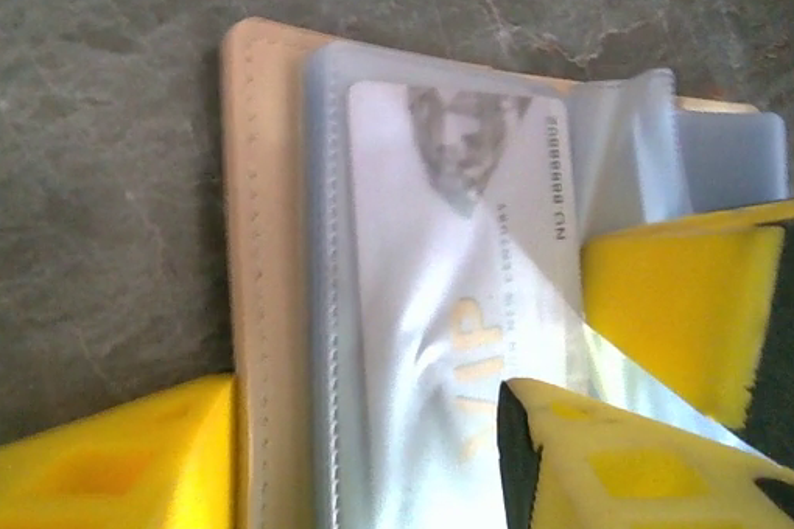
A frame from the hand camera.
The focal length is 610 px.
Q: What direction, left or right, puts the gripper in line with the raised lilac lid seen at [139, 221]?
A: I can't spot any raised lilac lid.
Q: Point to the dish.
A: I can't tell, because I don't see any dish.
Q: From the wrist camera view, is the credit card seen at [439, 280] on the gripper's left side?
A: Nope
